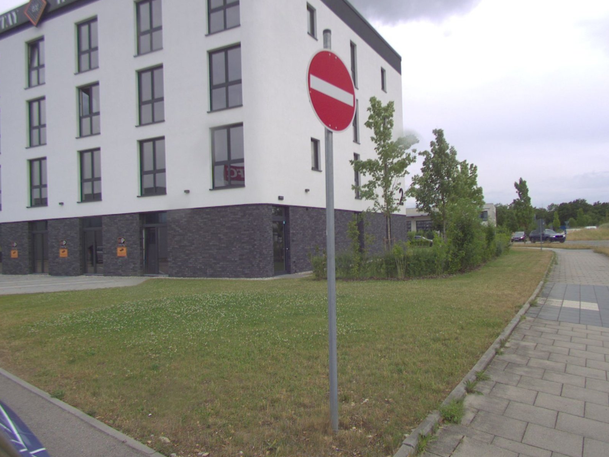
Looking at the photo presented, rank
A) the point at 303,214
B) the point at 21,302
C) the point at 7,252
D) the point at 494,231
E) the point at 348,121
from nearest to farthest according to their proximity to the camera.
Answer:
the point at 348,121 < the point at 21,302 < the point at 303,214 < the point at 494,231 < the point at 7,252

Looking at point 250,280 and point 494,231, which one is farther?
point 494,231

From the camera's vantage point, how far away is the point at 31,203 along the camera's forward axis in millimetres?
21244

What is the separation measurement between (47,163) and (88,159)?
2.53 meters

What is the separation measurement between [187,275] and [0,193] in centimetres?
1403

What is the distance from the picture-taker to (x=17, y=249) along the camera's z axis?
21387 millimetres

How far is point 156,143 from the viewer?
1780cm

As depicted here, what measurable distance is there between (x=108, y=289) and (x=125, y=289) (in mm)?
1403

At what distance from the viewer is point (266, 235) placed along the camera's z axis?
1518 cm

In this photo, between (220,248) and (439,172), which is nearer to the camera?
(220,248)

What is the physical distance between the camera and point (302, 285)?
11.9 m

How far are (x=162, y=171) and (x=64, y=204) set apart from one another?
21.7 ft

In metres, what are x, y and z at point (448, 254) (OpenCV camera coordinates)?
(4.76, 0.83, 12.57)

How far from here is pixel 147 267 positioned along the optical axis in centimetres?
1788

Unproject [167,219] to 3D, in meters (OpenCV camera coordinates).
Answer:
(-6.03, -0.40, 16.92)

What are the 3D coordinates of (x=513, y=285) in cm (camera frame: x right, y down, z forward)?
(542, 145, 984)

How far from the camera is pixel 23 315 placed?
29.1 feet

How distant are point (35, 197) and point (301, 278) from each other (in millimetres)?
16488

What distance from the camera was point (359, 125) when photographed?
2.80 metres

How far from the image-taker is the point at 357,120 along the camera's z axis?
2.82 m

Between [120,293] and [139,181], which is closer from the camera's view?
[120,293]

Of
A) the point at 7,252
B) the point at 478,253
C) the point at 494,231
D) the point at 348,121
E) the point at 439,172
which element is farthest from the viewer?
the point at 7,252

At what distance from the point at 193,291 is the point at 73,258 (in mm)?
11342
